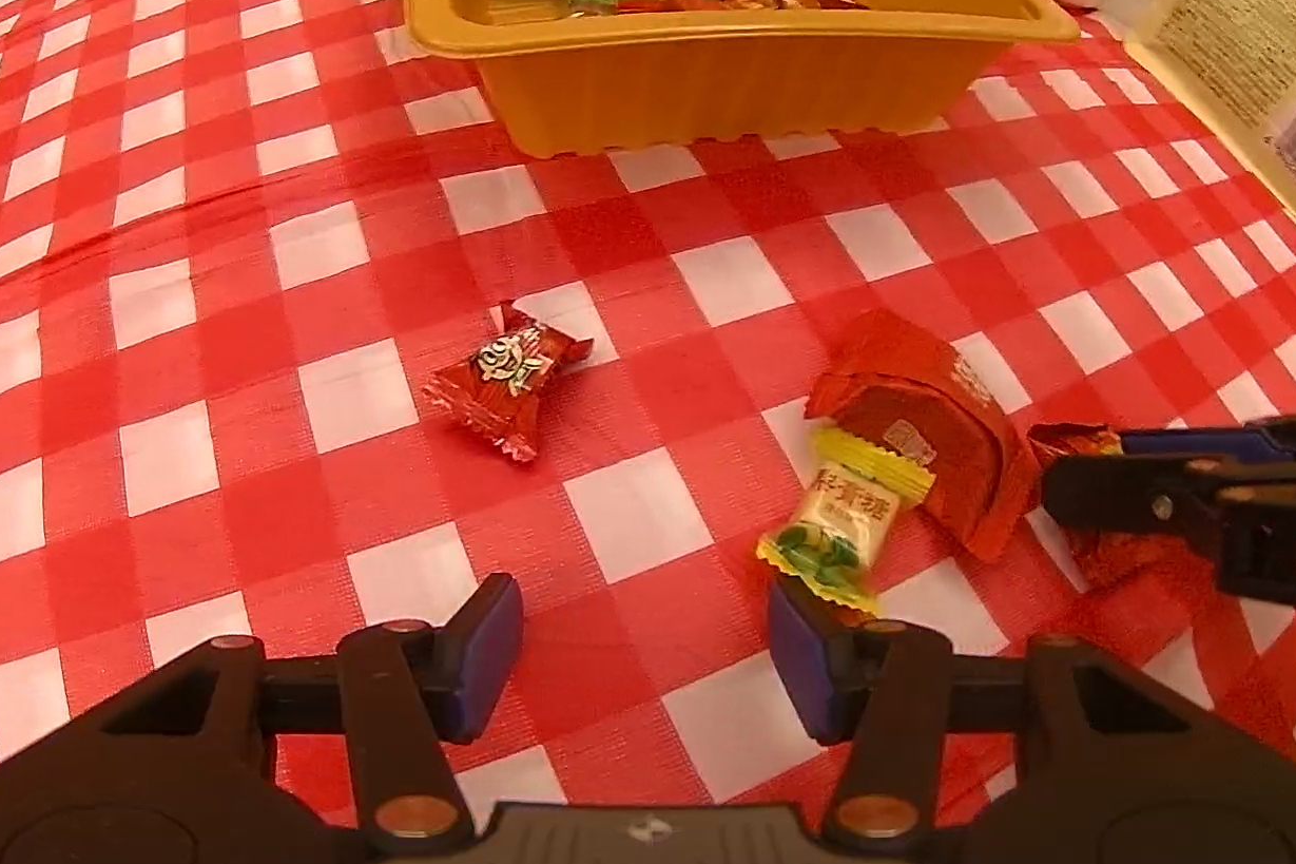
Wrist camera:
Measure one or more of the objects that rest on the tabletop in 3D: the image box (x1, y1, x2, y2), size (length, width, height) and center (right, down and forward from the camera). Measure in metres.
- red snack packet: [807, 309, 1040, 562]; [0.065, 0.037, 0.027]; [0.074, -0.001, 0.192] m
- red snack packet: [423, 303, 593, 462]; [0.035, 0.029, 0.019]; [-0.034, -0.015, 0.192] m

